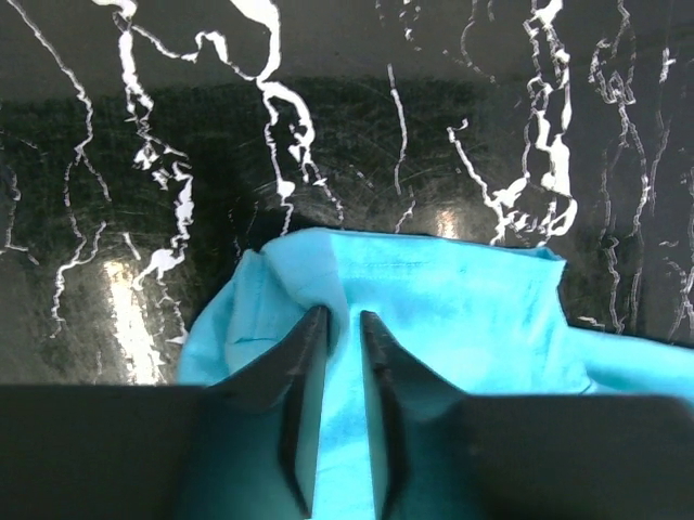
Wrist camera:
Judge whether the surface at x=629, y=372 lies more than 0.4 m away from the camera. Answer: no
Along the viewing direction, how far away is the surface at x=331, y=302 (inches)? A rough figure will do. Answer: 6 in
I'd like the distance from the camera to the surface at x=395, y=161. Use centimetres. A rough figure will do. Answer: 19 cm
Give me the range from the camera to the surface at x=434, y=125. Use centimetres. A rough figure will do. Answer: 19 cm
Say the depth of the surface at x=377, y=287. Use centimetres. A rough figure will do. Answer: 18 cm
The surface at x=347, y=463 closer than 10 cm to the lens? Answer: no
